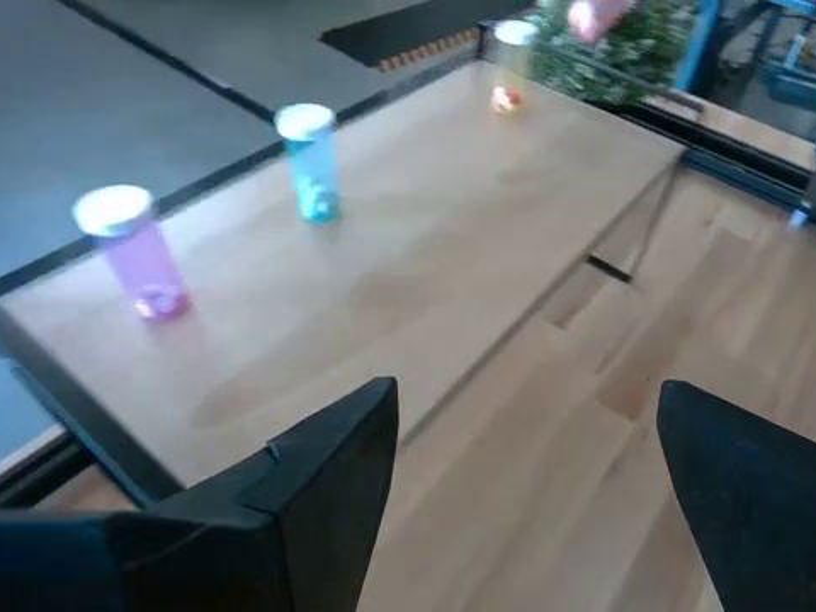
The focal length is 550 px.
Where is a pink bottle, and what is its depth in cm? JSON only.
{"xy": [114, 209], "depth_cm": 22.2}
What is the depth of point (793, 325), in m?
0.51
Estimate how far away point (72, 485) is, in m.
0.35
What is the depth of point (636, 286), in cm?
52.6
